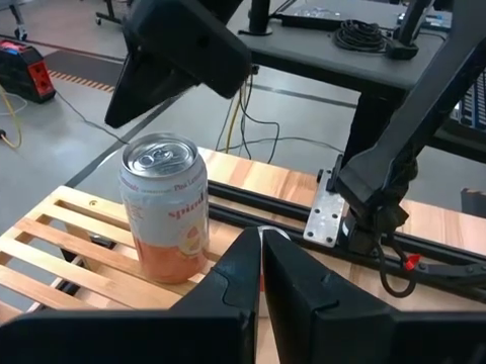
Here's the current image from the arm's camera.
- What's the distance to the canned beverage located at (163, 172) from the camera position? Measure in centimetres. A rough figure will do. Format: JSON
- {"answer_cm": 23}
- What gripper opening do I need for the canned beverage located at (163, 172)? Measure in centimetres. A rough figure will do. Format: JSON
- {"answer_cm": 6}
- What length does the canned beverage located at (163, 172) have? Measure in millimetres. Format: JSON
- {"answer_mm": 129}
